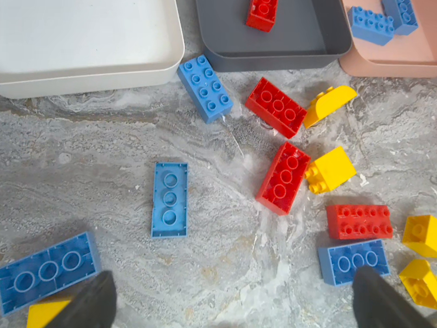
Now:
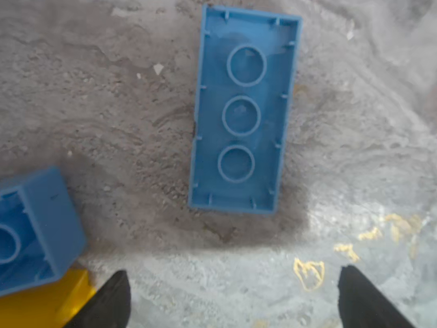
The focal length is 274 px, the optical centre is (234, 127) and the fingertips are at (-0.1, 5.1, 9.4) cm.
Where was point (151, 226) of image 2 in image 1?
[132, 259]
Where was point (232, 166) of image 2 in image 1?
[168, 218]
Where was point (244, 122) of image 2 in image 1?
[172, 200]
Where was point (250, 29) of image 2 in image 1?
[171, 168]
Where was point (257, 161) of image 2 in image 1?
[178, 215]
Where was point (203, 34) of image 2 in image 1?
[155, 172]
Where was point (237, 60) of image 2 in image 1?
[167, 179]
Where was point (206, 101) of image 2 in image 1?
[157, 194]
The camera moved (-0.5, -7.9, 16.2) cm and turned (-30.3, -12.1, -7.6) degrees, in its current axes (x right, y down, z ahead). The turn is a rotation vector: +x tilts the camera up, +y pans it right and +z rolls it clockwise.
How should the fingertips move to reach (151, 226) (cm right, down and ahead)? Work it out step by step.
Same point in image 1: (132, 259)
Lens distortion: small, but non-square pixels can throw off triangulation
Depth ≈ 11.2 cm
Right of the camera ≈ -3.4 cm
Down from the camera ≈ 3.7 cm
From the fingertips = (right, down, depth) - fingertips = (-3.4, 3.7, 11.2) - (-0.1, 5.1, 9.4) = (-3.3, -1.4, 1.8) cm
Between the fingers? no
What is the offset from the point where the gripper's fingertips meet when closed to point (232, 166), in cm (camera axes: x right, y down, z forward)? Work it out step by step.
Same point in image 1: (168, 218)
Lens distortion: small, but non-square pixels can throw off triangulation
Depth ≈ 9.8 cm
Right of the camera = (x - centre x) * depth / focal length = (232 - 234) * 9.8 / 274 = -0.1 cm
Down from the camera = (y - centre y) * depth / focal length = (166 - 127) * 9.8 / 274 = 1.4 cm
From the fingertips = (right, down, depth) - fingertips = (-0.1, 1.4, 9.8) - (-0.1, 5.1, 9.4) = (0.0, -3.7, 0.4) cm
Between the fingers? no
